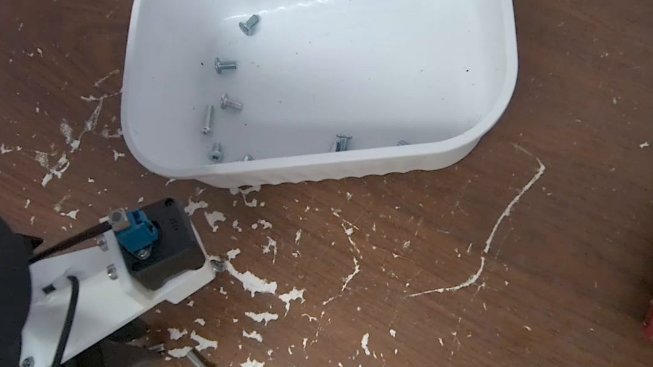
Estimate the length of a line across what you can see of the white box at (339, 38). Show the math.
True size ≈ 24.1 cm
Opposite edges: (124, 59), (514, 22)
Apparent size = √((514 − 124)² + (59 − 22)²) = 392 px
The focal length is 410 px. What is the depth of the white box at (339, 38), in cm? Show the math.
Depth = focal length × true size ÷ apparent size = 410 × 24.1 ÷ 392 = 25.2 cm
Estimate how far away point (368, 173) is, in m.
0.281
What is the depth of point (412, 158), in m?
0.242
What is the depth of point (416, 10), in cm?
31.2
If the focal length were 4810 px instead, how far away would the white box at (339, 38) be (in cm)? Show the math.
Depth = focal length × true size ÷ apparent size = 4810 × 24.1 ÷ 392 = 295.7 cm
